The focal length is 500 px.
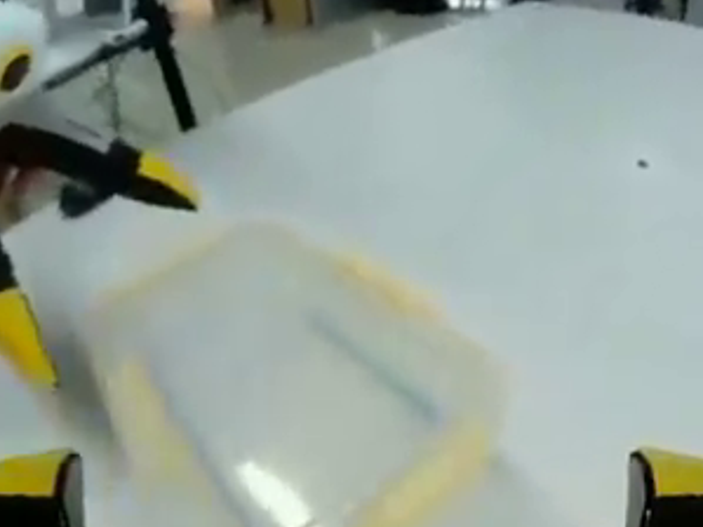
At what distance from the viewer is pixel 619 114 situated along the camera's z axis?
448 millimetres

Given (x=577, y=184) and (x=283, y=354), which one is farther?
(x=577, y=184)

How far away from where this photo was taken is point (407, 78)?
2.069ft

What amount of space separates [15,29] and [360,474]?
0.267 metres

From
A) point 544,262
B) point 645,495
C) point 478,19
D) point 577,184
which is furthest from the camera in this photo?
point 478,19

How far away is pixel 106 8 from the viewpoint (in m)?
0.601

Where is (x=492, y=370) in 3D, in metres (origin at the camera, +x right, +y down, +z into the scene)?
(0.072, 0.056, 0.246)

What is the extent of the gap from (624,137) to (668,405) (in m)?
0.300

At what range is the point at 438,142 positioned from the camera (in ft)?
1.517

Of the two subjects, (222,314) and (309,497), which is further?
(222,314)

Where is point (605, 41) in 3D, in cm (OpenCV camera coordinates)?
(41.2, -35.1, 66.9)

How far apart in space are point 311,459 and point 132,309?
0.191 metres

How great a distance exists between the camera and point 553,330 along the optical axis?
10.11 inches

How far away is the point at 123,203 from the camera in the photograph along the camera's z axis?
1.606 ft

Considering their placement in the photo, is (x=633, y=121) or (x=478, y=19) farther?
(x=478, y=19)

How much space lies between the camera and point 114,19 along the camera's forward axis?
0.581 meters

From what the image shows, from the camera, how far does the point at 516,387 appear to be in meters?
0.234

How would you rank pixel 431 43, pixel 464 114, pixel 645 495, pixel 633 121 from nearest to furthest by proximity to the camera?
pixel 645 495 → pixel 633 121 → pixel 464 114 → pixel 431 43

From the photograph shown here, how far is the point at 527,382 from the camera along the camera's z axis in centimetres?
23.5

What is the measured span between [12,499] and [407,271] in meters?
0.273

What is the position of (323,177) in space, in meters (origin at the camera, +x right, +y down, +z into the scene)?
(-0.025, -0.077, 0.444)

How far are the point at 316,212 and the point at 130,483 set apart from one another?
0.251 metres

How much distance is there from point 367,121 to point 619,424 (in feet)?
1.384
